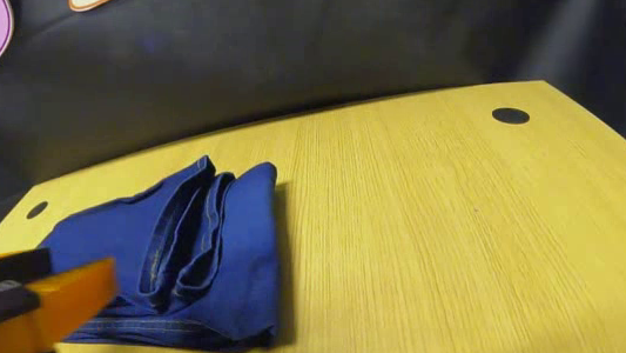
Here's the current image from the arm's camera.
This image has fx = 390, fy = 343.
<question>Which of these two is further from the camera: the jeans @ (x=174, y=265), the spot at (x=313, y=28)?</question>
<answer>the spot at (x=313, y=28)</answer>
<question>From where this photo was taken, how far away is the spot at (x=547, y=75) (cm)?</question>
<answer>62.7 cm</answer>
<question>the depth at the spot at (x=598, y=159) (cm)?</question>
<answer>39.4 cm</answer>
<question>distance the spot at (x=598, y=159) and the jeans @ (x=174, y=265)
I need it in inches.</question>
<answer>19.7 in</answer>
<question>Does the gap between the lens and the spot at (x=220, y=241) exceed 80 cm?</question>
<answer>no</answer>
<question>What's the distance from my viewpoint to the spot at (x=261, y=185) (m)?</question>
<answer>0.389 m</answer>
